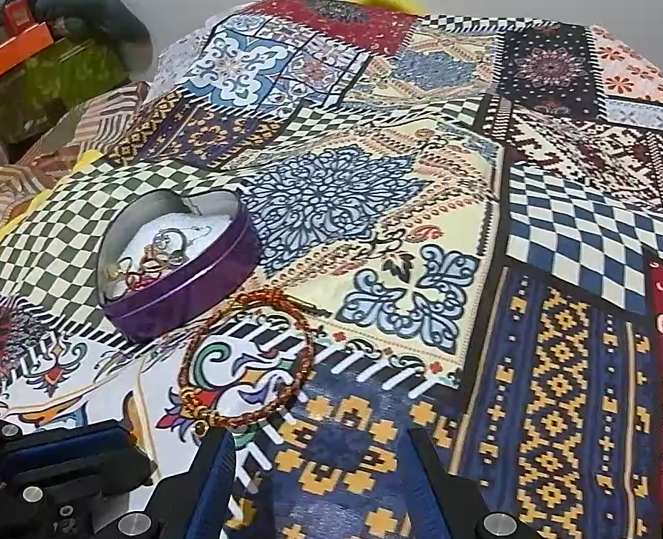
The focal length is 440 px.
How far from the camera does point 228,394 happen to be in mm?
158

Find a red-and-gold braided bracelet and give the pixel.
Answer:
[211, 414]

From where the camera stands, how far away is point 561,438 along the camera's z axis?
143 millimetres

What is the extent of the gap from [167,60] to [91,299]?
1.493 ft

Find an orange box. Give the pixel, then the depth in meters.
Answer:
(14,49), 1.055 meters

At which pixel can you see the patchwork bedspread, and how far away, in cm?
(555,317), 18.2 cm

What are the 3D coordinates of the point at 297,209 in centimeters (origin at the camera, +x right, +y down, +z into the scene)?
(-2.1, -3.7, 27.2)

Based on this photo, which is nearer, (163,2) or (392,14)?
(392,14)

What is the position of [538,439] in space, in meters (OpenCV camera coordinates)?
(0.079, 0.061, 0.144)

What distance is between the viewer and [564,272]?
0.19 metres

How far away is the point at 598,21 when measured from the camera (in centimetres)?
95.8

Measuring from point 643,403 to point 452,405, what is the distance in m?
0.09

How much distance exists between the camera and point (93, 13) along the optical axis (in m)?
1.22

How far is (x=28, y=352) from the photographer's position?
23.7 centimetres

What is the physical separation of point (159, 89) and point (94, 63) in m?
1.17

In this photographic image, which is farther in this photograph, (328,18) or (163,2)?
(163,2)

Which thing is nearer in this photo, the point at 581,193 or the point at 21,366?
the point at 21,366

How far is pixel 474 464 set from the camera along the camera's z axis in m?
0.13

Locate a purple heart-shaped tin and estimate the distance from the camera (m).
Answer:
(197, 295), 0.229 m

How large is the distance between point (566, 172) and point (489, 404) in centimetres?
23.7

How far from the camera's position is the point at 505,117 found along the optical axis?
1.172 feet
